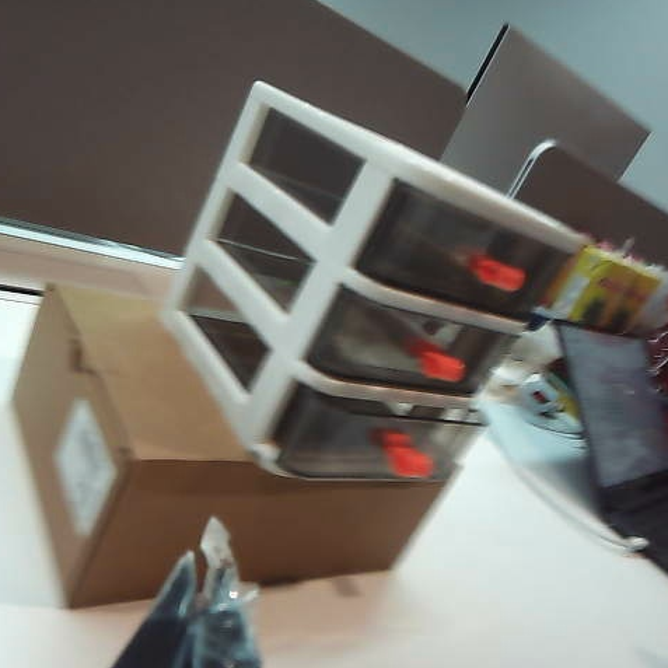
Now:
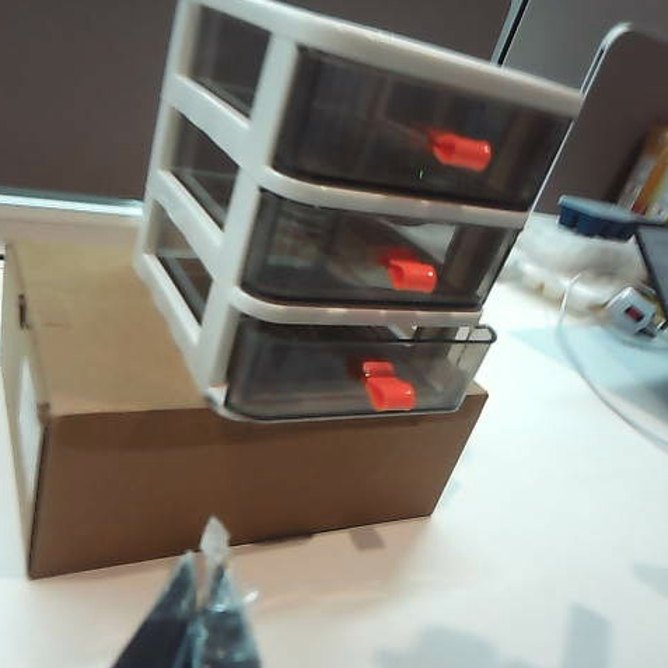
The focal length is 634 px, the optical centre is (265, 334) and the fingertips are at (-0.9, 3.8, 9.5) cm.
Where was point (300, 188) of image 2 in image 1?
[372, 288]
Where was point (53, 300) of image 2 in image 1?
[105, 347]
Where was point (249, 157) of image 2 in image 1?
[329, 256]
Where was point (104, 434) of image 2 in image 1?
[172, 479]
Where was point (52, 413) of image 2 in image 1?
[135, 458]
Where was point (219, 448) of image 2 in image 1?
[254, 499]
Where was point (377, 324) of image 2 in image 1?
[392, 401]
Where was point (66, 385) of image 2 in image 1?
[141, 432]
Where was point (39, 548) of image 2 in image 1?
[87, 580]
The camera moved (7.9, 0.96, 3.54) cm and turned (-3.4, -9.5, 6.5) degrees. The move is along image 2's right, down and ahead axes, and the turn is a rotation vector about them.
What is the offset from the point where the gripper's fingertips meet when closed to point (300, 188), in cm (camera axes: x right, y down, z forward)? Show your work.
Same point in image 1: (372, 288)
Lens distortion: small
Corrected for the turn = (372, 288) rotated by (3.4, 9.5, -6.5) degrees = (477, 229)
Shift in x = 477 − 300 = 177 px
Pixels from centre = 477 − 265 = 212 px
Depth = (focal length × move right − pixels from centre × move ahead) / shift = (634 × 7.9 − 212 × 3.54) / 177 = (5008.6 − 750.48) / 177 = 4258.12 / 177 = 24.1 cm
Right of the camera = (x − centre x) × depth / focal length = (300 − 265) × 24.1 / 634 = 1.3 cm
Down from the camera = (y − centre y) × depth / focal length = (188 − 334) × 24.1 / 634 = -5.5 cm
Offset = (right, down, depth) − fingertips = (1.3, -5.5, 24.1) − (-0.9, 3.8, 9.5) = (2.2, -9.3, 14.6) cm
Between the fingers? no
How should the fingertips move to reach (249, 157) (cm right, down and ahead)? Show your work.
Same point in image 1: (329, 256)
Lens distortion: small
Corrected for the turn = (329, 256) rotated by (3.4, 9.5, -6.5) degrees = (427, 201)
Shift in x = 427 − 249 = 178 px
Pixels from centre = 427 − 265 = 162 px
Depth = (focal length × move right − pixels from centre × move ahead) / shift = (634 × 7.9 − 162 × 3.54) / 178 = (5008.6 − 573.48) / 178 = 4435.12 / 178 = 24.9 cm
Right of the camera = (x − centre x) × depth / focal length = (249 − 265) × 24.9 / 634 = -0.6 cm
Down from the camera = (y − centre y) × depth / focal length = (157 − 334) × 24.9 / 634 = -7.0 cm
Offset = (right, down, depth) − fingertips = (-0.6, -7.0, 24.9) − (-0.9, 3.8, 9.5) = (0.3, -10.8, 15.4) cm
Between the fingers? no
